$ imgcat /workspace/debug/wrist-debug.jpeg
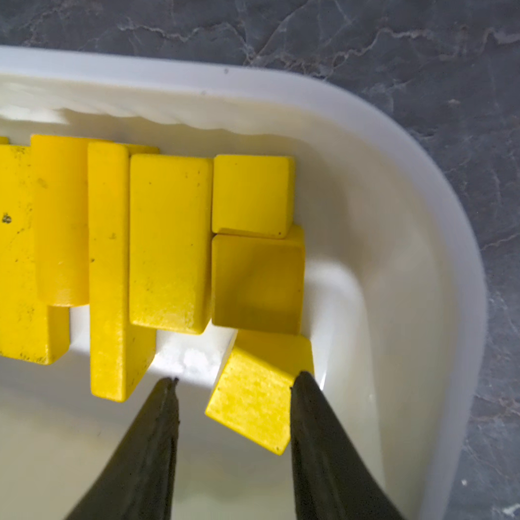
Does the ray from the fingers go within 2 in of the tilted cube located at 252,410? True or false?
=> true
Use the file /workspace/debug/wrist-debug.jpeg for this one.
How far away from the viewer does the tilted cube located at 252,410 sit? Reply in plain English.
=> Estimated at 4.4 in.
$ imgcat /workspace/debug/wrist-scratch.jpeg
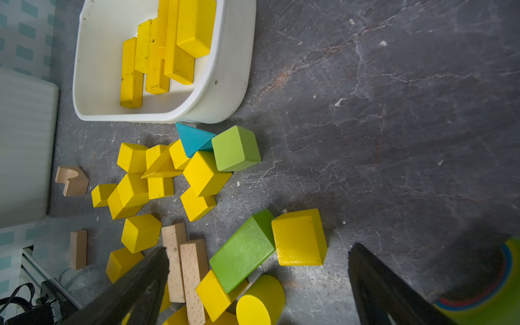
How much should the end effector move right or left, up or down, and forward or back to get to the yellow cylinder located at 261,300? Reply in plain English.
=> Looks like 0.2 in to the right, 2.4 in down and 0.5 in forward.
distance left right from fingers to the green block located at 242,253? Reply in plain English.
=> My estimate is 0.5 in to the left.
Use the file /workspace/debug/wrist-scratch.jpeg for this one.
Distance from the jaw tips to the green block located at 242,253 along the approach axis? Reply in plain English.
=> 1.4 in along the approach axis.
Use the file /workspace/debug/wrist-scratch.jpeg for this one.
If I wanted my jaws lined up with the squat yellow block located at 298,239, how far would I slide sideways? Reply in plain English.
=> My estimate is 1.1 in to the right.
